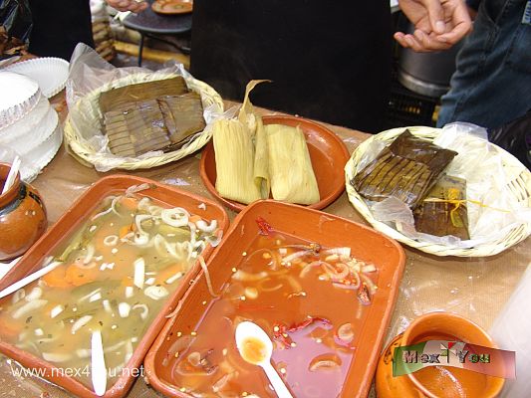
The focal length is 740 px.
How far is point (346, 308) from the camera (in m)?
1.022
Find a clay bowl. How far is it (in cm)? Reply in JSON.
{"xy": [319, 155], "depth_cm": 127.3}
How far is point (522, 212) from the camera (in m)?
1.098
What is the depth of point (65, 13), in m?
1.639
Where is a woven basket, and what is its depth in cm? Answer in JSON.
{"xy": [130, 162], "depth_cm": 117.9}
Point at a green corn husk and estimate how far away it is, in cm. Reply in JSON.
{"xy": [234, 161], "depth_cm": 118.6}
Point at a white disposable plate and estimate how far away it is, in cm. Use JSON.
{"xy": [44, 73], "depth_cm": 139.9}
